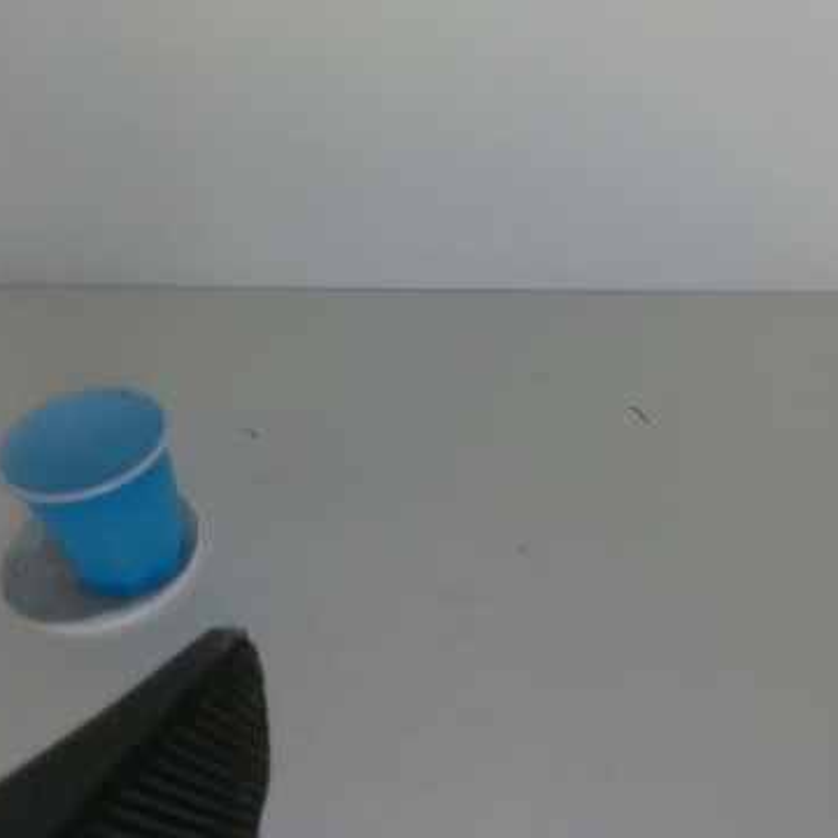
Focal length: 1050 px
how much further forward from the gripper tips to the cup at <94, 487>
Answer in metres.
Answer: 0.278 metres along the approach axis.
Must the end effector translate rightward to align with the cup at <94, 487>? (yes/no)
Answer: No.
